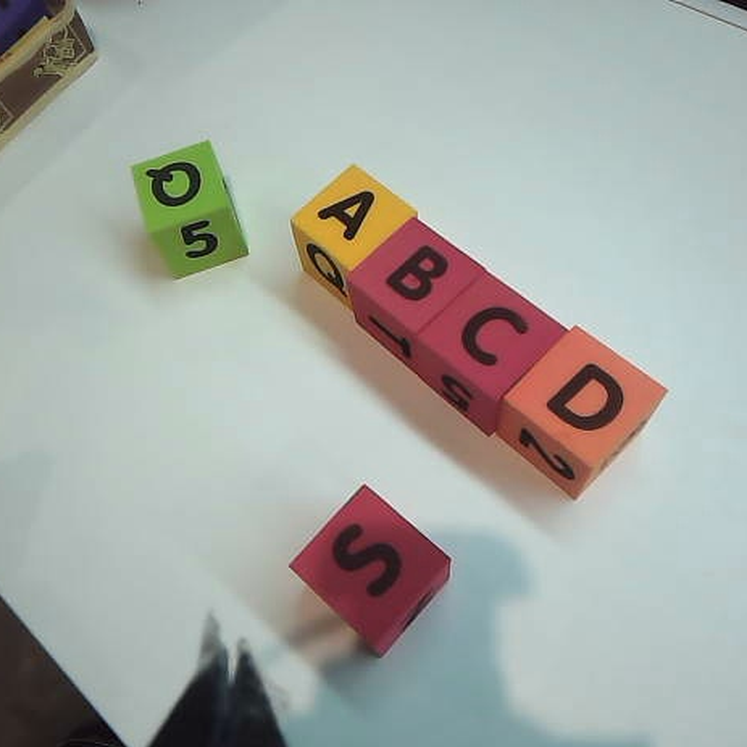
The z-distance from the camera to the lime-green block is 41.7 centimeters.
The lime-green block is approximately 5.1 centimeters in width.
